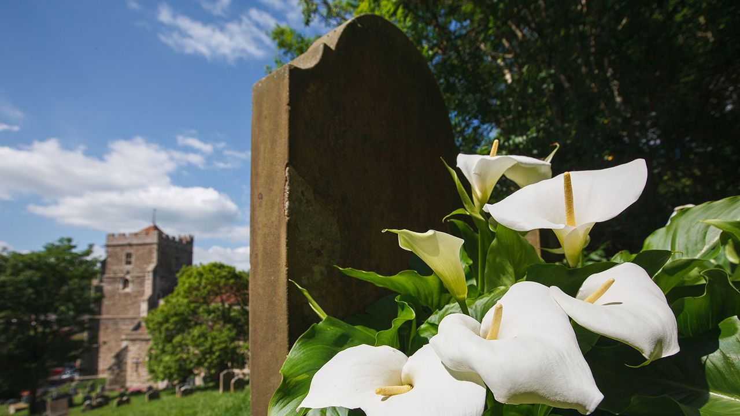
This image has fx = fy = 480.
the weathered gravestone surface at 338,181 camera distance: 105.3 centimetres.
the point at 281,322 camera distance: 97.0 centimetres.
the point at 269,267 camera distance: 98.9 centimetres.
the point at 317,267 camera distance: 100.7 centimetres.
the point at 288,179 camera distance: 98.8 centimetres.
